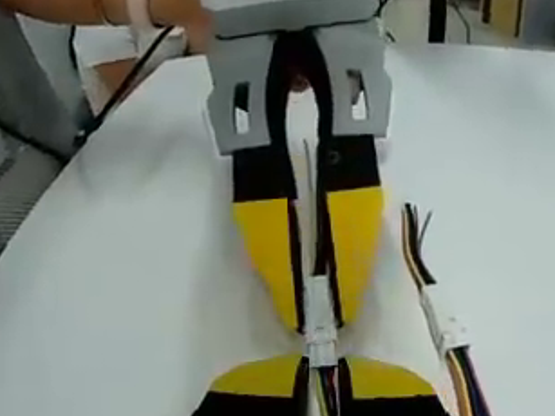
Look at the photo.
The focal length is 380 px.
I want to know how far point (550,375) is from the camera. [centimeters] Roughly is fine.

11

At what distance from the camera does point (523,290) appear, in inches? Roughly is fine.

6

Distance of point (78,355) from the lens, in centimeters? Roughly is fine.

15

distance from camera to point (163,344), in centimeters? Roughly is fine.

15

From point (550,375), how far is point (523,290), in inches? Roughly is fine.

2

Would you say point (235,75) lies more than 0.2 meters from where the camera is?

no

